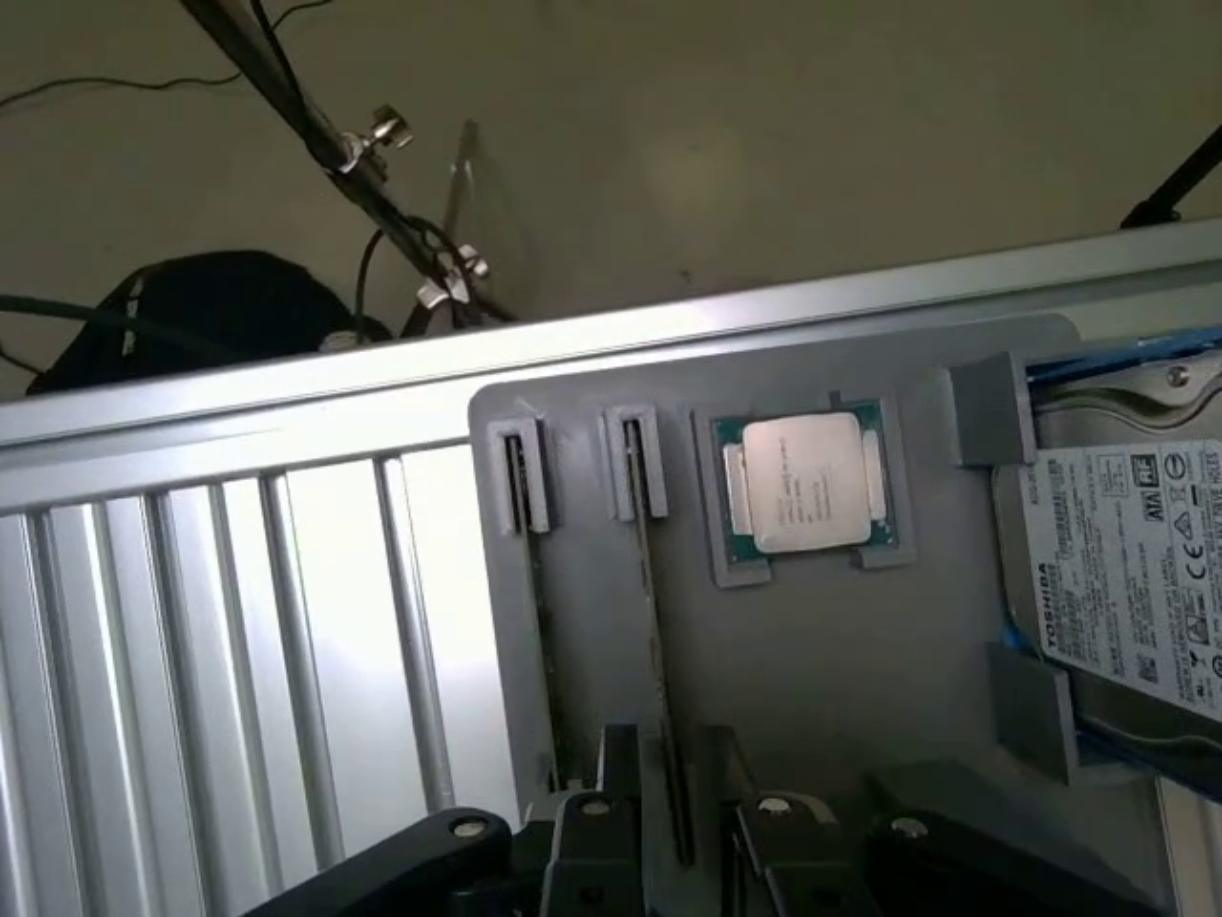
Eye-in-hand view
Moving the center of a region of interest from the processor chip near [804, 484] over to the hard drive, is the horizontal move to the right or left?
right
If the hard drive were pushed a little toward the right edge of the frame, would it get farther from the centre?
yes
